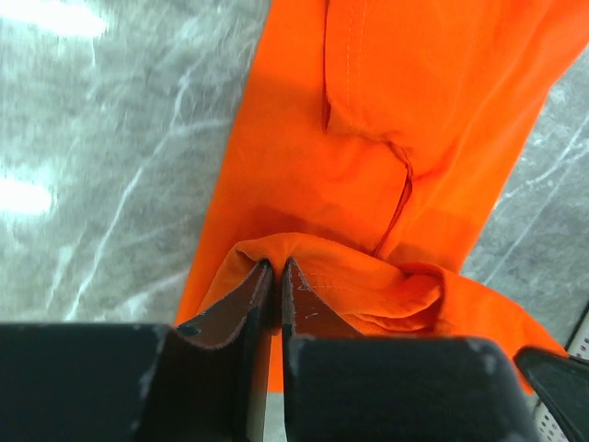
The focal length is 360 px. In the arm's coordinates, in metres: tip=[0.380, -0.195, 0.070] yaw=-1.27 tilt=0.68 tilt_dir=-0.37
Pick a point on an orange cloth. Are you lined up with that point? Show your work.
Orange cloth: pixel (387, 115)
Going straight down, the gripper lands at: (239, 224)
Offset right in the picture ~ 0.075 m
Offset up in the picture ~ 0.055 m
Picture right, in the arm's axes = (cos(yaw), sin(yaw)) = (cos(-1.27), sin(-1.27)) = (0.296, -0.955)
Picture up, in the arm's axes = (-sin(yaw), cos(yaw)) = (0.955, 0.296)
Move = offset right * picture right + offset up * picture up = 0.075 * (0.296, -0.955) + 0.055 * (0.955, 0.296) = (0.075, -0.055) m
Target = tip + move = (0.380, -0.195) + (0.075, -0.055) = (0.455, -0.250) m
Distance to move = sqrt(0.075**2 + (-0.055)**2) = 0.093 m
Lined up (within 0.02 m)? 0.093 >= 0.02, so no
